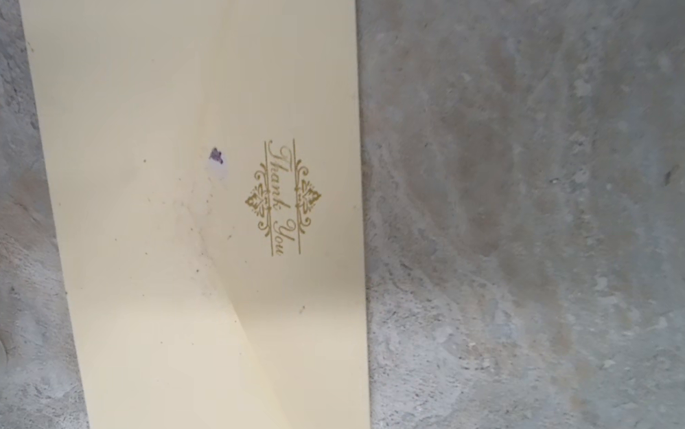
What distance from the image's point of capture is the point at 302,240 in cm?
16.2

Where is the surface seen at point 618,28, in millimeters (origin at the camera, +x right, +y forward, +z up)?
(81, 172, 50)

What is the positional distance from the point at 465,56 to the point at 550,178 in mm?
47

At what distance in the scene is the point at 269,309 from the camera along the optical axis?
0.16m

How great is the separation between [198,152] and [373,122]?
2.36 inches

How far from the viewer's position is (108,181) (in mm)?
157

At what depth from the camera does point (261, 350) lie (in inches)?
6.32

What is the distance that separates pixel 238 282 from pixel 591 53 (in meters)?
0.13

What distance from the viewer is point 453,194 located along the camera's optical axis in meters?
0.17

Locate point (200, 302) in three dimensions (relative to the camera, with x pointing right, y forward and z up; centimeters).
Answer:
(-5.3, 16.0, -3.0)

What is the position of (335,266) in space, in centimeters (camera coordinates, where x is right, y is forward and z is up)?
(-0.4, 16.3, -1.8)

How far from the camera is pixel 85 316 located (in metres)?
0.16

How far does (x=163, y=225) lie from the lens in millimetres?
159

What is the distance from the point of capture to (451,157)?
0.555 feet

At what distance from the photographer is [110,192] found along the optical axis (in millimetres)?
158

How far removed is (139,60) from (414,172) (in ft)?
0.33

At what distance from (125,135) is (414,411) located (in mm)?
140

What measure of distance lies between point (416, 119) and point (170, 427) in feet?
0.45
